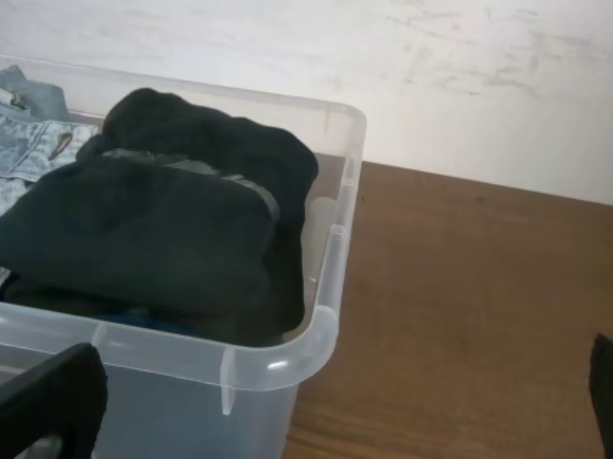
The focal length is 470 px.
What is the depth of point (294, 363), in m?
0.153
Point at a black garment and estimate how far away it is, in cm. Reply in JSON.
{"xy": [134, 233], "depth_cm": 19.0}
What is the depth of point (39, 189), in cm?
20.3
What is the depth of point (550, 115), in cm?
57.8
